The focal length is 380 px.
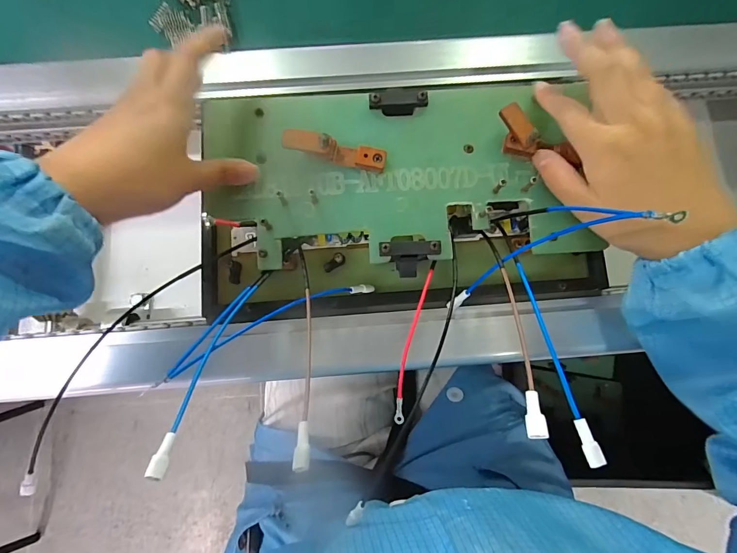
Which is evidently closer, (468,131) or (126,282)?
(468,131)

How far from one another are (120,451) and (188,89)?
111.6 centimetres

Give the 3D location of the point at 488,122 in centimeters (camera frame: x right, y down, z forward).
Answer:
(9.2, -11.9, 29.2)

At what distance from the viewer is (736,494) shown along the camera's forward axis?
273 millimetres

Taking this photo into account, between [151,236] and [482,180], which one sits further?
[151,236]

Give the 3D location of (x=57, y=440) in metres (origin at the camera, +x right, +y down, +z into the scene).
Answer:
(-0.819, 0.432, 0.995)

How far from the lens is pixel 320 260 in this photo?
12.88 inches

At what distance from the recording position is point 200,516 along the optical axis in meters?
0.997

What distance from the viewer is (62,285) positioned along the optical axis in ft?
0.621

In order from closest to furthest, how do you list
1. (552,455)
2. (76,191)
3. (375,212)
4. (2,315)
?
(2,315) → (76,191) → (375,212) → (552,455)

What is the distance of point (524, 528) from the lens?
25.0cm

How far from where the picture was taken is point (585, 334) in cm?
32.5

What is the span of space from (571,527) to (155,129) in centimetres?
37.9

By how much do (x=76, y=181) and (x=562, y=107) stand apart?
303 mm

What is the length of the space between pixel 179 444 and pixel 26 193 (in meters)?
1.053

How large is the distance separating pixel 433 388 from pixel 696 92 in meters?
0.432

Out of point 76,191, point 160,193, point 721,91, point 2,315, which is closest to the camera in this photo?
point 2,315

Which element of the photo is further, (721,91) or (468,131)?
(721,91)

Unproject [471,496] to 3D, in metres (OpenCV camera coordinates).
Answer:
(0.077, 0.165, 0.283)

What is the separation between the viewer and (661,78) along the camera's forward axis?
371 millimetres

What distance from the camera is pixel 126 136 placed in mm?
221

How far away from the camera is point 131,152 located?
0.218 meters

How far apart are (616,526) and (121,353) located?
18.44 inches
